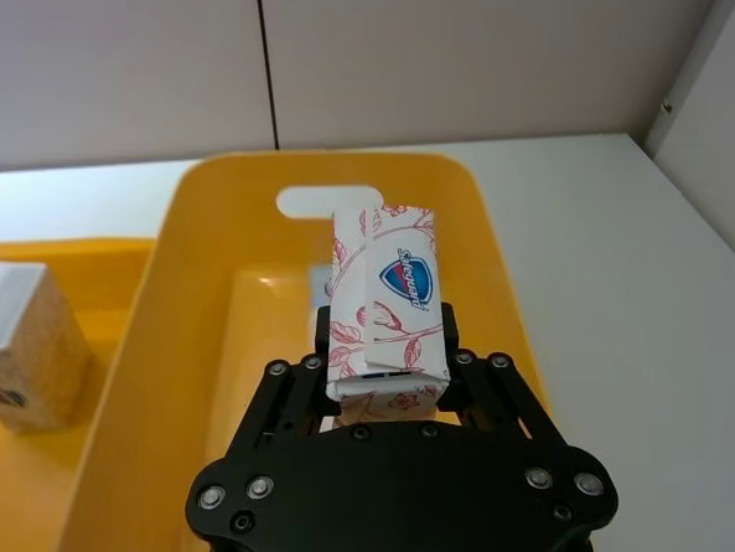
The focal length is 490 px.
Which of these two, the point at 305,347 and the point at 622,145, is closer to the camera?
the point at 305,347

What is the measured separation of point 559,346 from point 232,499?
1.115 ft

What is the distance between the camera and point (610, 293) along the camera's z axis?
43.3 cm

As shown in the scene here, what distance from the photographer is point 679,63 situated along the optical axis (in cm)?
50.3

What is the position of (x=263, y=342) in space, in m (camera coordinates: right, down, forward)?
(-0.081, 0.052, 0.381)

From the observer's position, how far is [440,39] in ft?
1.499

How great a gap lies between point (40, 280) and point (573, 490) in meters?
0.295

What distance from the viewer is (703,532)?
12.06 inches

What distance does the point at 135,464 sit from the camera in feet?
0.787

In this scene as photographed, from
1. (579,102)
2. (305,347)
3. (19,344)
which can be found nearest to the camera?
(19,344)

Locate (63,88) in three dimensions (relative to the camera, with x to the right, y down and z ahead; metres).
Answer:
(-0.285, -0.176, 0.448)

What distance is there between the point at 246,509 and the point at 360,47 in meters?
0.442

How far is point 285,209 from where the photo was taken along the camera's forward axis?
0.487 meters

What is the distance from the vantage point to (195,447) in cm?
30.5

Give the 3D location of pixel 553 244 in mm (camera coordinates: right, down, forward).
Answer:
(179, -30, 467)

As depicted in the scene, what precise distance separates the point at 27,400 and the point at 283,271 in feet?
0.650

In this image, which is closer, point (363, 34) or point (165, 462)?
point (165, 462)

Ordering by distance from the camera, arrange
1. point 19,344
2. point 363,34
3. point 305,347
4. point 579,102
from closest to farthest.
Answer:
point 19,344 → point 305,347 → point 363,34 → point 579,102

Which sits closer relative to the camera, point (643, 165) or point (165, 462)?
point (165, 462)

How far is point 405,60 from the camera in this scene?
47.0cm

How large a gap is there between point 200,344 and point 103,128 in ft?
0.948

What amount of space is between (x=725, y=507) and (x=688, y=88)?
42.3 centimetres

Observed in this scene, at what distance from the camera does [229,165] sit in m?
0.329
